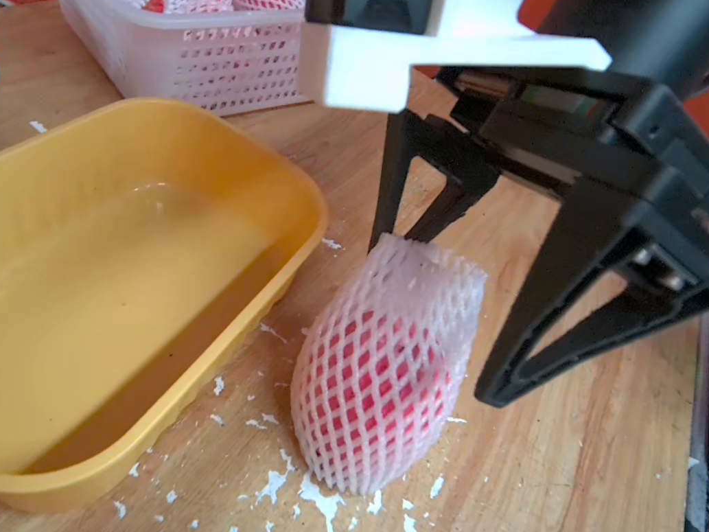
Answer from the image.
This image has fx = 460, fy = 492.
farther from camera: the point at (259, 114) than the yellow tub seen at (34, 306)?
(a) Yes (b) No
(a) Yes
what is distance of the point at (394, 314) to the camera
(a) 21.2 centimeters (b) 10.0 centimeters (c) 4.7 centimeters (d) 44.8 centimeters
(a) 21.2 centimeters
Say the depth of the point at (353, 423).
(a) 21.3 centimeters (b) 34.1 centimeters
(a) 21.3 centimeters
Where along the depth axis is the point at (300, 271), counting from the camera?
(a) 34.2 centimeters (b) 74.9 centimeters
(a) 34.2 centimeters
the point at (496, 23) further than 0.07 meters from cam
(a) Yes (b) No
(a) Yes
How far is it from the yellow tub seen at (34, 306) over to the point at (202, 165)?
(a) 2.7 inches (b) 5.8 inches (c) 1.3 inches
(b) 5.8 inches
